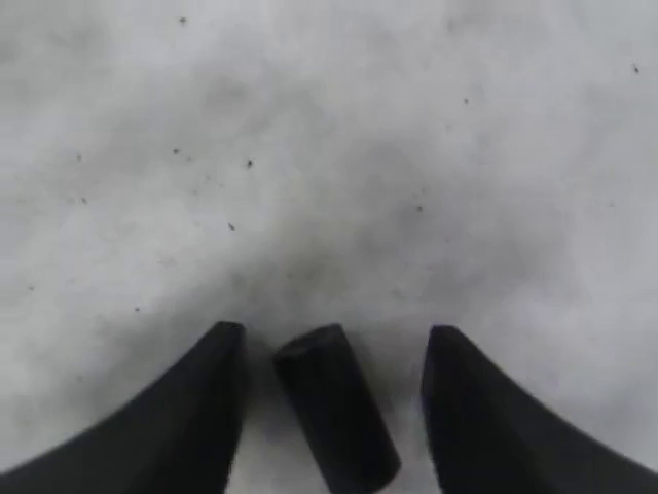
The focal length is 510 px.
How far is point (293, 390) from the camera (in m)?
0.115
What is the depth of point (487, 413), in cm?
8.0
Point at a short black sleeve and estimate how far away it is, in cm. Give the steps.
Position in the image: (333, 412)
Edges: (302, 430), (373, 398)
Apparent size = √((373 - 302)² + (430 - 398)²) = 78 px
Physical size ≈ 1.8 cm
Depth = focal length × physical size / apparent size = 510 × 1.8 / 78 = 11.8 cm
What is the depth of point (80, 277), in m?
0.125
